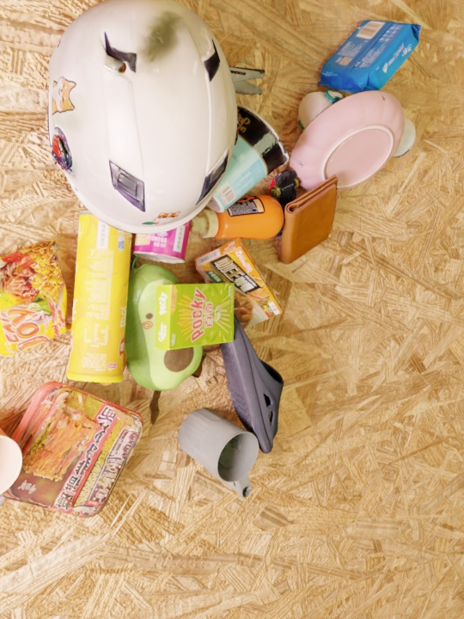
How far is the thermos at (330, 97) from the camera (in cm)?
123.5
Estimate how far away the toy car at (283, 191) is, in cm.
120.7
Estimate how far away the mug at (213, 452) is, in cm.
123.2
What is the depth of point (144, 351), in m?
1.056
